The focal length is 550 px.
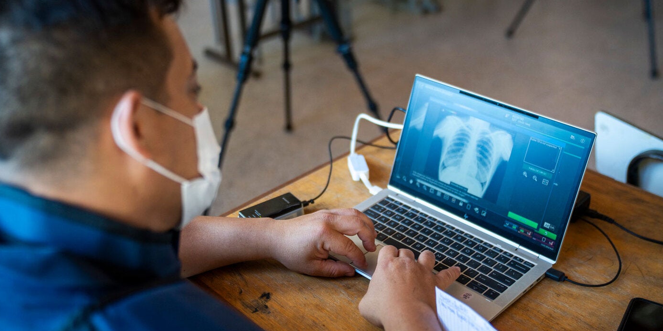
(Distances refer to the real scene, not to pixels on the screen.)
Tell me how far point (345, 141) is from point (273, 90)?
784mm

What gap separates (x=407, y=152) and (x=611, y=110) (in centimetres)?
220

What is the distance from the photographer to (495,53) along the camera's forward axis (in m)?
3.45

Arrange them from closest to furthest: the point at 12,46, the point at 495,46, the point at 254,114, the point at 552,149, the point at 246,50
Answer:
the point at 12,46, the point at 552,149, the point at 246,50, the point at 254,114, the point at 495,46

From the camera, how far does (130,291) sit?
0.56 m

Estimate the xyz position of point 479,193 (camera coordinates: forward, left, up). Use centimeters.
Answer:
(98, -27, -5)

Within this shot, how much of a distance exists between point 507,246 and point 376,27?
10.2 ft

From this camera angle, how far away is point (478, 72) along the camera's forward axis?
3.22 metres

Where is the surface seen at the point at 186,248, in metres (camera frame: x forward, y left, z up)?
(0.89, 0.24, -0.14)

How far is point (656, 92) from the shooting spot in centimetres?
299

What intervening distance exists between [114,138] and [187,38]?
3.34 metres

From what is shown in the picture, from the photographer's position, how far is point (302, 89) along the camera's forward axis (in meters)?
3.07

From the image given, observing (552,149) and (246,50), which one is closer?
(552,149)

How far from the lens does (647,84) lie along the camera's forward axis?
3.08m

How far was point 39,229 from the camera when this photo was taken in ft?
1.83

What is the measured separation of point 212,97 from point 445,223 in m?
2.20

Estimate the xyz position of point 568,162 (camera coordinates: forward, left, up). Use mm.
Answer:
(880, -381, 4)

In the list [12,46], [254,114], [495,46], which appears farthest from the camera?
[495,46]

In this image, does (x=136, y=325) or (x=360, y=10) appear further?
(x=360, y=10)

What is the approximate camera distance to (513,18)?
3984 mm

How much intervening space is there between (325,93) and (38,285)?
8.41ft

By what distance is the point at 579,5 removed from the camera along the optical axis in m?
4.21

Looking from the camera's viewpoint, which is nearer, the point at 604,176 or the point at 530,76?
the point at 604,176
